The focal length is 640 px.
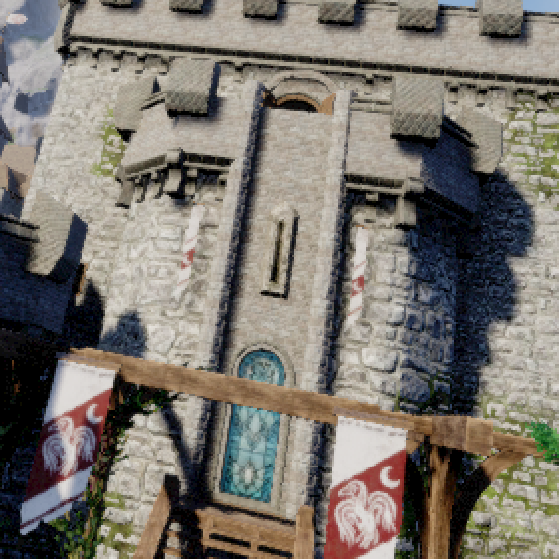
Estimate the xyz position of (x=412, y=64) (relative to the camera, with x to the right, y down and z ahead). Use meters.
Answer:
(4.96, -8.11, 23.59)

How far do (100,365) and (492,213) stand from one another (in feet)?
57.6

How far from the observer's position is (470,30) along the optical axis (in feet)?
78.3

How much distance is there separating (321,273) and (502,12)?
12899 mm

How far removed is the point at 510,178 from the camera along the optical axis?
2318 cm

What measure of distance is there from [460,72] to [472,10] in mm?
2796

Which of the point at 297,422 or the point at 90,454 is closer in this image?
the point at 90,454

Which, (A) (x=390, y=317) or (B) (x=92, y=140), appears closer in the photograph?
(A) (x=390, y=317)

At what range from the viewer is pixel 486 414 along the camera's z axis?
21803mm

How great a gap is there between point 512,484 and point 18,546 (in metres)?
14.4

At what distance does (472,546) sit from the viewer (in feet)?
67.2

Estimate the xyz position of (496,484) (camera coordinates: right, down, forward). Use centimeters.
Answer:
(617, 568, 2146)

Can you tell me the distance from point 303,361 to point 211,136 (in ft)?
23.5

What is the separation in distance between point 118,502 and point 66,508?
10.3 m

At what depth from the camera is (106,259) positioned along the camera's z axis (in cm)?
2273

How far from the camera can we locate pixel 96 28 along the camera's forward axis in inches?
949

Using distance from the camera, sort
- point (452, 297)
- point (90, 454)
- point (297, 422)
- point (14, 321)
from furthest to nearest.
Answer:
point (452, 297) → point (297, 422) → point (14, 321) → point (90, 454)

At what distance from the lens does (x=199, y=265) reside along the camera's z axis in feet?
63.0

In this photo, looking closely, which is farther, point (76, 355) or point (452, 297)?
point (452, 297)

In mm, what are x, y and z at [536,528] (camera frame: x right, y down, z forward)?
(6957, 6596, 20827)

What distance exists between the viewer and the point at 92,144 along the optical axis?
2357cm

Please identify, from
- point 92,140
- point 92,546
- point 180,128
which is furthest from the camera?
point 92,140

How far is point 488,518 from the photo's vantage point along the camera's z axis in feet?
68.5
